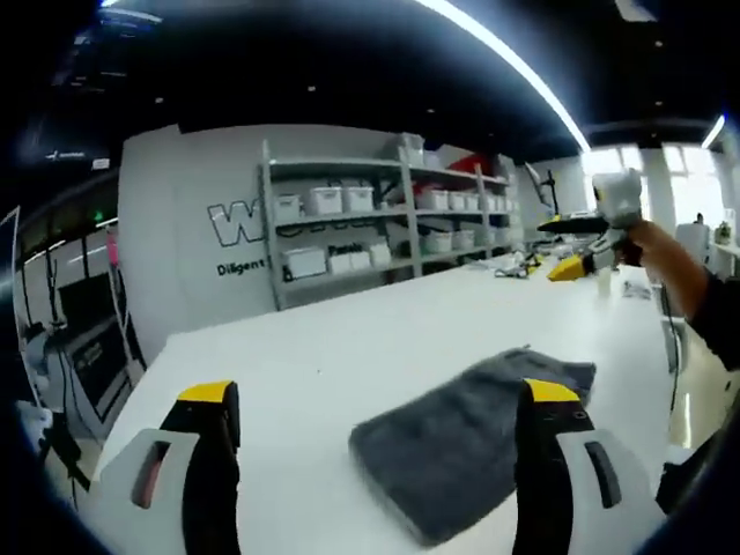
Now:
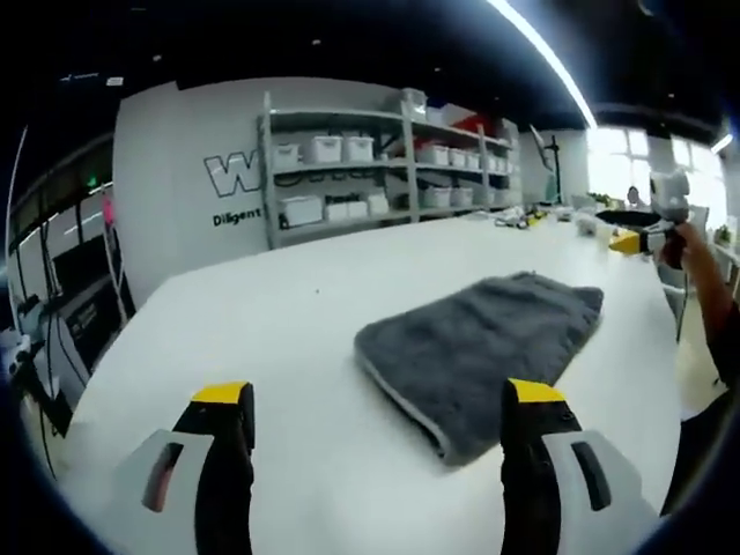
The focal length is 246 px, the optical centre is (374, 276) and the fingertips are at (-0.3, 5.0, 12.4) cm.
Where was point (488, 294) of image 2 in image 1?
[477, 382]
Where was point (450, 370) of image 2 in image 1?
[436, 472]
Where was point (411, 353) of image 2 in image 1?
[399, 454]
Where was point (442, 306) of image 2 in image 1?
[430, 402]
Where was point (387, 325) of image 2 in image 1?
[378, 424]
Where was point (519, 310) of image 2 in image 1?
[505, 401]
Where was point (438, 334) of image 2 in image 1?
[425, 433]
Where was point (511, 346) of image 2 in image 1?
[492, 445]
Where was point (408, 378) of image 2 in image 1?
[397, 481]
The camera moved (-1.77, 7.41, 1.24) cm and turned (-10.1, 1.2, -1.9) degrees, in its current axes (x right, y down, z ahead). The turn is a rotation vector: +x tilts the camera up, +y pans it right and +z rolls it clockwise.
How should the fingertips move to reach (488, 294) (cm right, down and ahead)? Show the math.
Match in image 1: (477, 382)
Lens distortion: too large to triangulate
Estimated depth ~ 30.9 cm
Right of the camera ~ 15.6 cm
Down from the camera ~ 2.4 cm
Offset = (right, down, depth) - fingertips = (15.6, 2.4, 30.9) - (-0.3, 5.0, 12.4) = (15.9, -2.6, 18.5) cm
If I closed now, would that point be between the fingertips? no
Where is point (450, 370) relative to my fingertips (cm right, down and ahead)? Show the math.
Match in image 1: (436, 472)
Lens distortion: too large to triangulate
Estimated depth ~ 19.1 cm
Right of the camera ~ 6.5 cm
Down from the camera ~ 8.0 cm
Offset = (right, down, depth) - fingertips = (6.5, 8.0, 19.1) - (-0.3, 5.0, 12.4) = (6.8, 3.0, 6.7) cm
If I closed now, would that point be between the fingertips? no
